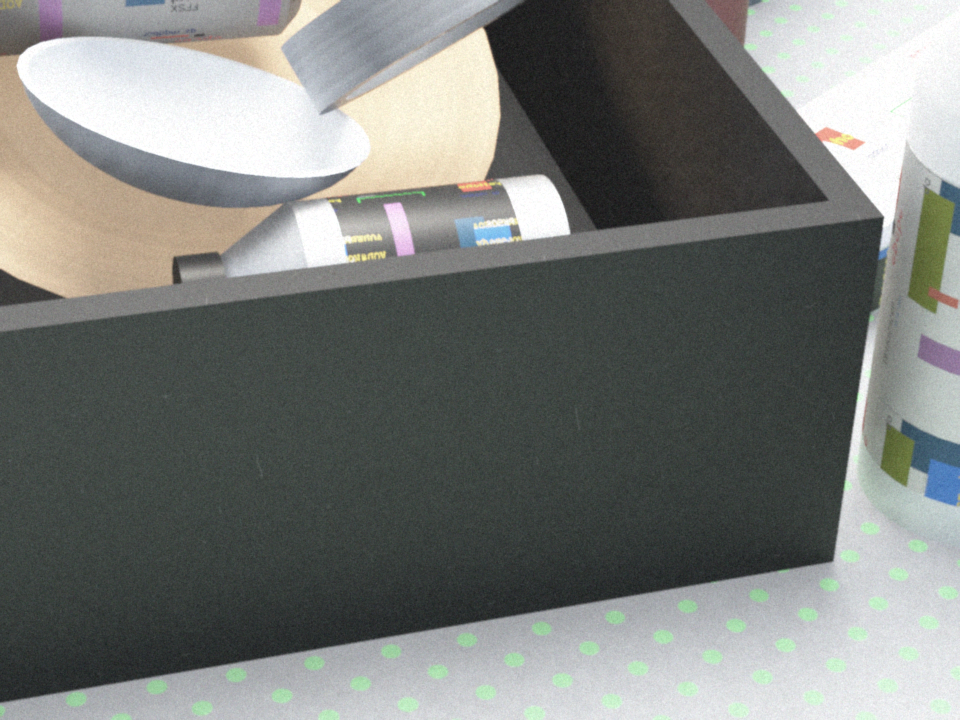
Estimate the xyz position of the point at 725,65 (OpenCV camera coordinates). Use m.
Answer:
(0.074, -0.089, 0.646)

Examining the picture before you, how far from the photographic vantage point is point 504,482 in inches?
23.25

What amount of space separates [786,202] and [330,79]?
147 millimetres

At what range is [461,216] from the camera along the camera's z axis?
646 millimetres

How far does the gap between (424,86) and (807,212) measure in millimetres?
236

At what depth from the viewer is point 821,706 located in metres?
0.591

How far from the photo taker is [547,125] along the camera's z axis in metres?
0.837

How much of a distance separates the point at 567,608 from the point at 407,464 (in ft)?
0.254

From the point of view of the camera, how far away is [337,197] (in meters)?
0.653

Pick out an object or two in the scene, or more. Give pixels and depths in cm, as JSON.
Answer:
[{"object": "bowl", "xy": [188, 122], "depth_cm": 71.1}]

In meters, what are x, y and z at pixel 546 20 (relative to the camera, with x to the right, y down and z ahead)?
(0.025, -0.129, 0.818)

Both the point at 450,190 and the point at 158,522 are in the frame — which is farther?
the point at 450,190

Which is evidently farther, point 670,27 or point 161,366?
point 670,27

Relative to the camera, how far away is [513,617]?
0.619 meters

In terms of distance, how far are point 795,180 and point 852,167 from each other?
174 mm

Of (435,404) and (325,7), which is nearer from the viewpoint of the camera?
(435,404)

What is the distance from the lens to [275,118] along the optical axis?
2.346 feet

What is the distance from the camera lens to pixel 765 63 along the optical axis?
913mm
